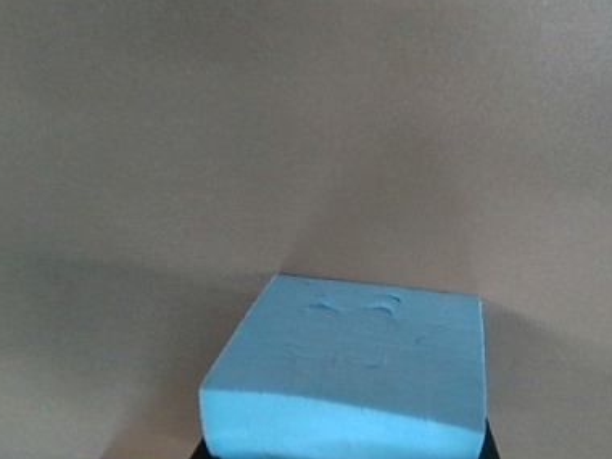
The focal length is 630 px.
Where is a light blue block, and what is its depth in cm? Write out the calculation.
Position in the image: (345, 392)
Endpoints: (205, 438), (482, 438)
Size in the image = 482 − 205 = 277 px
True size ≈ 5.7 cm
Depth = focal length × true size ÷ size in the image = 630 × 5.7 ÷ 277 = 13.0 cm
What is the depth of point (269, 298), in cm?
16.4
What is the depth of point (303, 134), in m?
0.17
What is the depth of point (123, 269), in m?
0.19
